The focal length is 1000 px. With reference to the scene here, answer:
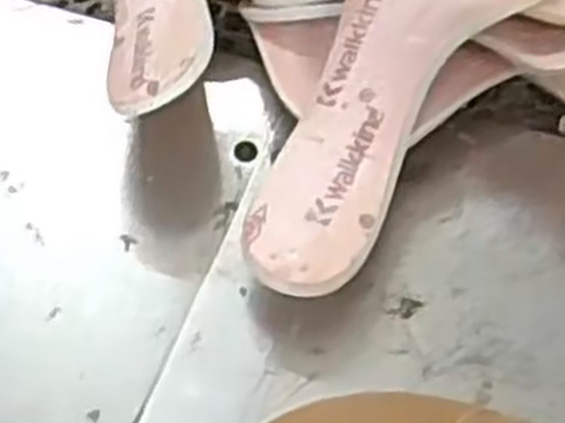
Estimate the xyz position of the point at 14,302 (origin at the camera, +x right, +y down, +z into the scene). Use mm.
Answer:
(-106, 36, 387)

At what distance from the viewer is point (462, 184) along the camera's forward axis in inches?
16.44

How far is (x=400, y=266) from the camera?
1.300 ft

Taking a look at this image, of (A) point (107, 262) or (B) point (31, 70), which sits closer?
(A) point (107, 262)

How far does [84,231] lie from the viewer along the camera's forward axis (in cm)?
40.7

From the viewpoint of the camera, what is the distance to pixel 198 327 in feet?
1.26

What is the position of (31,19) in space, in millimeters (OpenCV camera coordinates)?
(-121, -93, 473)

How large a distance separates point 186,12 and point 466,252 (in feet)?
0.49

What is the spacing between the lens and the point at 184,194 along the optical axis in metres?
0.42

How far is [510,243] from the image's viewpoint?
40.3 cm

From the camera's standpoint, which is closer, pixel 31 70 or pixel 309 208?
pixel 309 208

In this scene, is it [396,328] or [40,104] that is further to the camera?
[40,104]

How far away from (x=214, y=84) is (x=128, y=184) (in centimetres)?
7.9

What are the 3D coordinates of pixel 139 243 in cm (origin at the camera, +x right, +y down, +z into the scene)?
(-5.8, 1.3, 40.5)

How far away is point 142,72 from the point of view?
1.267 feet

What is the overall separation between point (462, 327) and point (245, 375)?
8.3 centimetres

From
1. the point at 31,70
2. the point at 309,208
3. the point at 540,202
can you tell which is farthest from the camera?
the point at 31,70

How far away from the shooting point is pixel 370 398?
365mm

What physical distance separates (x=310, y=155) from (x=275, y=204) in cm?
2.5

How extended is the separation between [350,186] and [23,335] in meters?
0.14

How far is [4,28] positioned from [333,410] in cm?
24.3

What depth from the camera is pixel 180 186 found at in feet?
1.39

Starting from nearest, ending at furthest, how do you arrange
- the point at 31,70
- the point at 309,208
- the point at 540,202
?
the point at 309,208
the point at 540,202
the point at 31,70
